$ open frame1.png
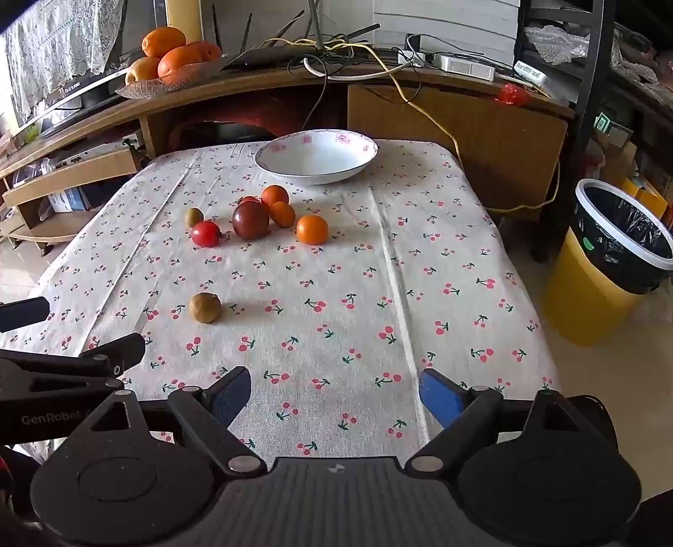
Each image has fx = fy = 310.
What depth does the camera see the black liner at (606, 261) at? 35.2 cm
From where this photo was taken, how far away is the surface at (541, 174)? 47.2 cm
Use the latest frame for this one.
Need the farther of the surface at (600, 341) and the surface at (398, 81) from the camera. the surface at (600, 341)
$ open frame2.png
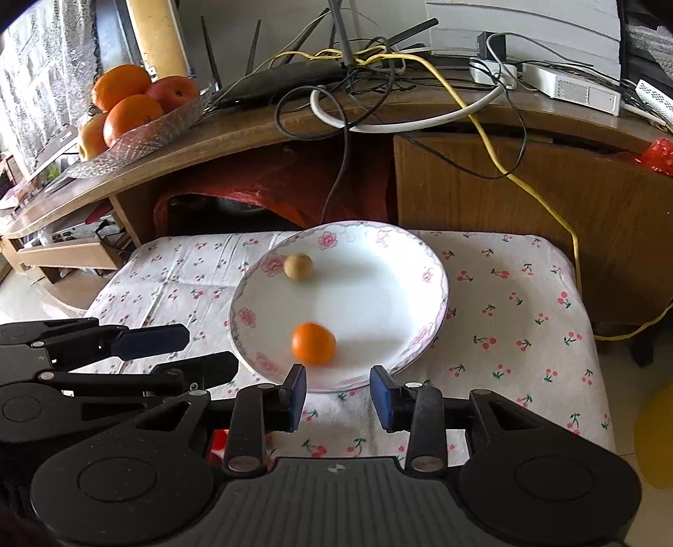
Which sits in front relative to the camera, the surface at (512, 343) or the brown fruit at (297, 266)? the surface at (512, 343)
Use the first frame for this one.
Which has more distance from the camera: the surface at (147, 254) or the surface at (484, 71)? the surface at (484, 71)
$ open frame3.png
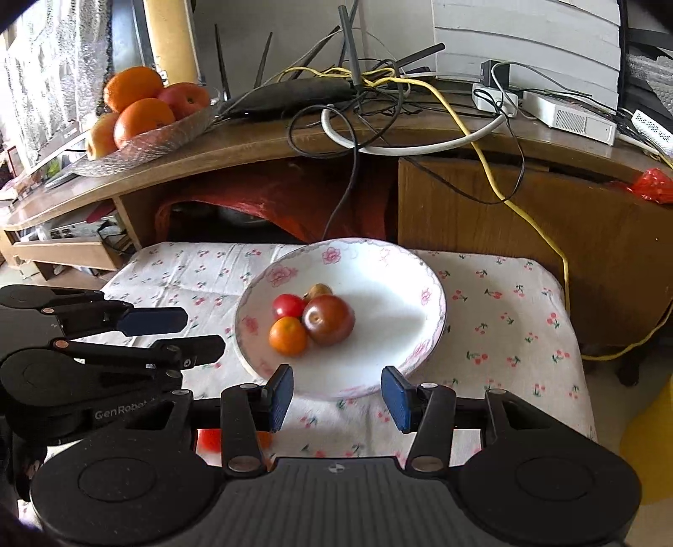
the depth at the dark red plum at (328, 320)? 22.9 cm
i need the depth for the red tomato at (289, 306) 25.3 cm
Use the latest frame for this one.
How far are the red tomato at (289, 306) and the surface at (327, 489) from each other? 20.8 cm
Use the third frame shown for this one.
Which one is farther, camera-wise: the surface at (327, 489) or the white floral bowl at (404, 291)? the white floral bowl at (404, 291)
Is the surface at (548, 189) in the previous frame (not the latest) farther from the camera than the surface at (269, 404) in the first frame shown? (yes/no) yes
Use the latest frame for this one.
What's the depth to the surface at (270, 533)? 3.7 cm
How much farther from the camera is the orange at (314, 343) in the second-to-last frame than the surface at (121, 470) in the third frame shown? 17.1 cm
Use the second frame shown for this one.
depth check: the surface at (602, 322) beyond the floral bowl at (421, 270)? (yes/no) yes
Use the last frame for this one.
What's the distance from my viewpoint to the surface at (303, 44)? 45.7 cm
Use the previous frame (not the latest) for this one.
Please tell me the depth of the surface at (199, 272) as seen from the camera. 32.7 cm
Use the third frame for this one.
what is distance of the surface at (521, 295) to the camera 25.6 cm
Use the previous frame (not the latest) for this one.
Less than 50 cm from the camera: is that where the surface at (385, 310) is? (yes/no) yes
